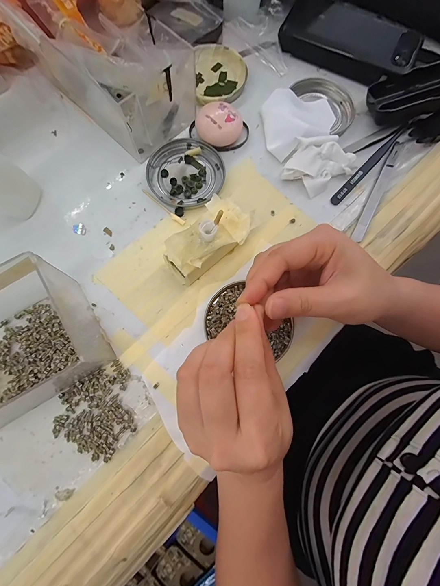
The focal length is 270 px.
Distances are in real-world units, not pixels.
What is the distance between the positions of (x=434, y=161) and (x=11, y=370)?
0.466 m

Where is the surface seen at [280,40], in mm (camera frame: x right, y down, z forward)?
(72, -299, 315)

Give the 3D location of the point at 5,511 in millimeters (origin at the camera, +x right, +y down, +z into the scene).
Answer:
(-170, 173, 210)

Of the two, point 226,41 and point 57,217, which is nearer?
point 57,217

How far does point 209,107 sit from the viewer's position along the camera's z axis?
0.277m

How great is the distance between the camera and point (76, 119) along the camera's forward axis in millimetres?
295

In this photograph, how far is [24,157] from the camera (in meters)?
0.290

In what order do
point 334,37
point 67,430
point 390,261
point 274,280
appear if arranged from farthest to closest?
point 334,37, point 390,261, point 67,430, point 274,280

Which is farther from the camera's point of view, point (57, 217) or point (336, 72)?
point (336, 72)

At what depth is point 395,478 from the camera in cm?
19.7

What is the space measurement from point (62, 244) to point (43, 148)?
4.78 inches

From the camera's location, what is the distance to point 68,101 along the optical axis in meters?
0.300

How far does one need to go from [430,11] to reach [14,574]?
0.702 meters

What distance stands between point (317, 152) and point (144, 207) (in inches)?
7.33

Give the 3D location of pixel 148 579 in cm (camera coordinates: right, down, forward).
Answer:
(-11.4, 45.6, 42.4)

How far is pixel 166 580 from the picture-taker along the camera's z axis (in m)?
0.425

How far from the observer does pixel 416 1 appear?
0.324 m

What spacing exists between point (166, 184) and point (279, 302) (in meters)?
0.188

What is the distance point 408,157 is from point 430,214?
0.229 ft

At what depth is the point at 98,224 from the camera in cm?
26.8

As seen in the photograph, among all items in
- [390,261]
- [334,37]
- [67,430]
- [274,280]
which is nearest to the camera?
[274,280]

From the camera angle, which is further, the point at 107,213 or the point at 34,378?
the point at 107,213

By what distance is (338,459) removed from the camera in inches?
11.12
